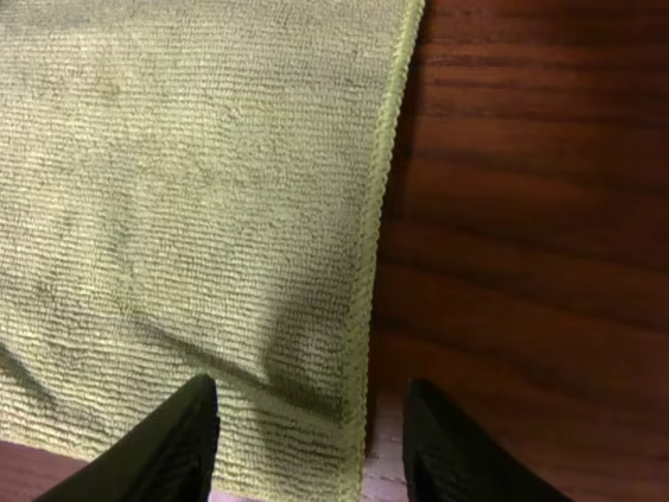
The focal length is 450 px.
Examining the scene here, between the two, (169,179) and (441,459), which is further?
(169,179)

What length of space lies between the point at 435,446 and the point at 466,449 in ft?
0.036

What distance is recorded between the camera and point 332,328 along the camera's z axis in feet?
0.400

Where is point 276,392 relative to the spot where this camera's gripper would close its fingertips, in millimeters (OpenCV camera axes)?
(-10, 4, 28)

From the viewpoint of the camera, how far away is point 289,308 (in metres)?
0.126

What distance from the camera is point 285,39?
0.432ft

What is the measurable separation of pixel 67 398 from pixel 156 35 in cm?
11.7

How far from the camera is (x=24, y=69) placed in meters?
0.148

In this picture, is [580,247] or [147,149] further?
[147,149]

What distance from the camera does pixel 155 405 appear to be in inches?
5.04

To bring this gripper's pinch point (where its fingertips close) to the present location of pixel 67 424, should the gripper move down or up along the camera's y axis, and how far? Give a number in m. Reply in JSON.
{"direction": "down", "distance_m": 0.019}

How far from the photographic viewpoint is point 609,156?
0.115 m

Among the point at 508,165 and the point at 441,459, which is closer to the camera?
the point at 441,459

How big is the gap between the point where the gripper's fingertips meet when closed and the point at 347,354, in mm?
28

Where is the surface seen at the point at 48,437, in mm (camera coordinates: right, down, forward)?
(-88, 57, 133)

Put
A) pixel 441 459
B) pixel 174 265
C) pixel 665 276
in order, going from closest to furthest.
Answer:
1. pixel 441 459
2. pixel 665 276
3. pixel 174 265

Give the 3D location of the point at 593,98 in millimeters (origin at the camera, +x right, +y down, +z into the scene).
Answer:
(65, -38, 116)

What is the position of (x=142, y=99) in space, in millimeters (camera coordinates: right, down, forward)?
(-61, -48, 139)

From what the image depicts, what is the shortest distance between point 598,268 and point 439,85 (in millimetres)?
61

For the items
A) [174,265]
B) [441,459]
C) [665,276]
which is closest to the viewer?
[441,459]

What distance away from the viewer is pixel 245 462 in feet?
0.397

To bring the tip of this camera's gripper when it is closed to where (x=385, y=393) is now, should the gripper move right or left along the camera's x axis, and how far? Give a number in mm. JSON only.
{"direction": "right", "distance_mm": 19}

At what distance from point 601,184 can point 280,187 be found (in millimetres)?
82

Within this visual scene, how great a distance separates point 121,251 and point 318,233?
6.3 centimetres

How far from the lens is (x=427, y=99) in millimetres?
123

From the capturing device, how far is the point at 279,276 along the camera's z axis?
0.127 metres

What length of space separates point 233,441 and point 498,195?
0.096 m
